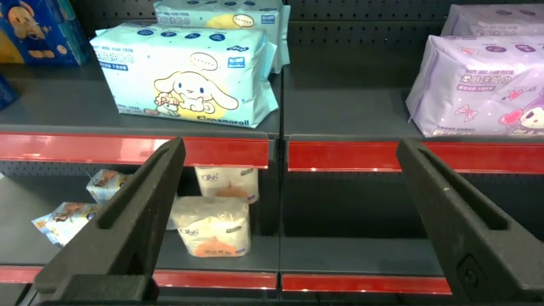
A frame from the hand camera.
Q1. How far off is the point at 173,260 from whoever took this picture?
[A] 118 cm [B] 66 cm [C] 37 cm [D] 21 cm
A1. [B] 66 cm

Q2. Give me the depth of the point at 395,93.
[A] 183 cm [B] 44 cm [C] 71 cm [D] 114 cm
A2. [B] 44 cm

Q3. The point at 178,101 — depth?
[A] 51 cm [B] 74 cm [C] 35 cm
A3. [C] 35 cm

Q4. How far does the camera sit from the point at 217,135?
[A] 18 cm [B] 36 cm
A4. [B] 36 cm

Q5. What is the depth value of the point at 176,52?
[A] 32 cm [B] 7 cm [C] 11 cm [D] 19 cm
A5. [A] 32 cm

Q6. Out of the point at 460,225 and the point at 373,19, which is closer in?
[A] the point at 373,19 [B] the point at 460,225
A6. [B] the point at 460,225

